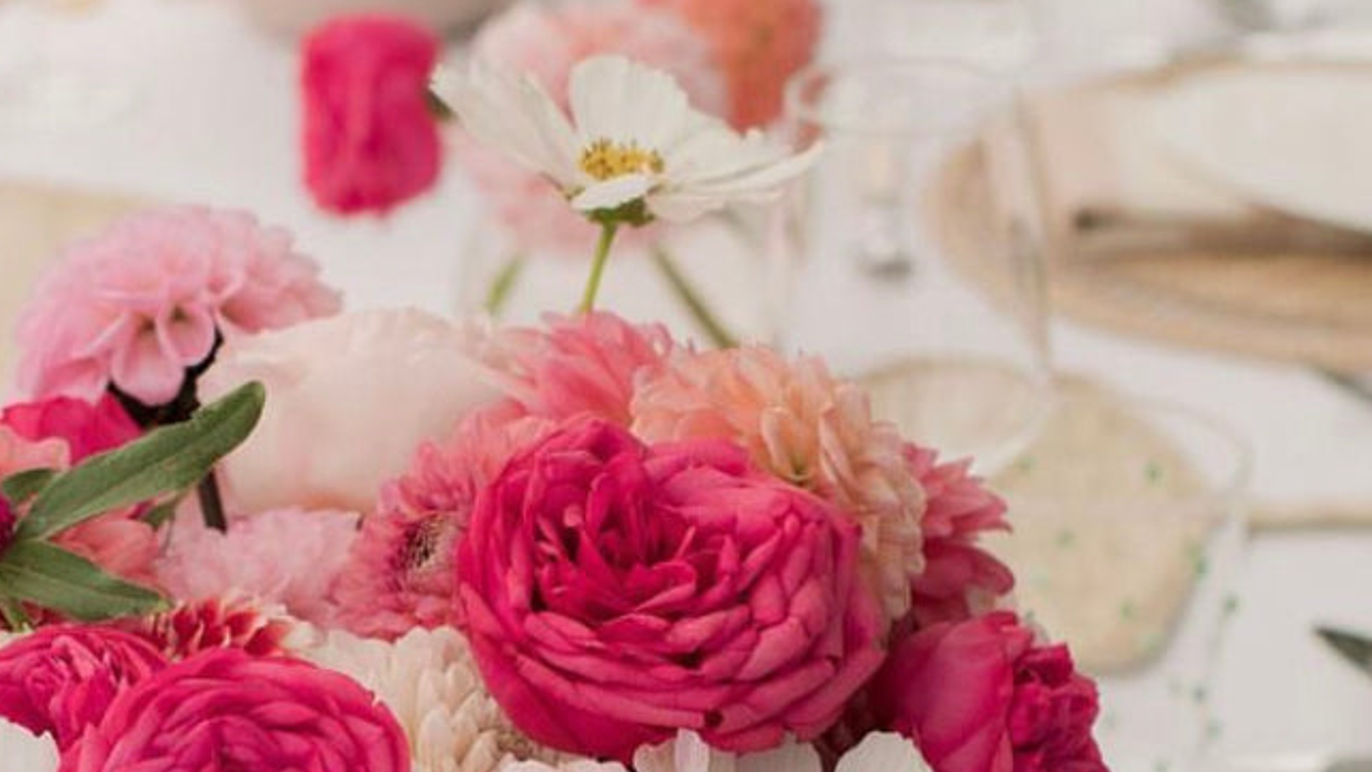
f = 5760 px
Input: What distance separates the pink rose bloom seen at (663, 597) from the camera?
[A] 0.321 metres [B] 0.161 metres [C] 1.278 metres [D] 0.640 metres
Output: [C]
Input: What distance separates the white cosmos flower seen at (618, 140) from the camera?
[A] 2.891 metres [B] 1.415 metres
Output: [B]
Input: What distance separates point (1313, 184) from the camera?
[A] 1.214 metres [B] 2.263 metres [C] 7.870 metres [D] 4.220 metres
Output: [B]
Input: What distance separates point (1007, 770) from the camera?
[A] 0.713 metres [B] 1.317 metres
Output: [B]
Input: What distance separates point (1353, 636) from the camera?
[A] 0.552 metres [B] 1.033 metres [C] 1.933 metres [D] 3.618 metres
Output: [C]
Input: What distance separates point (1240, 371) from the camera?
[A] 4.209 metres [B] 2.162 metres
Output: [B]
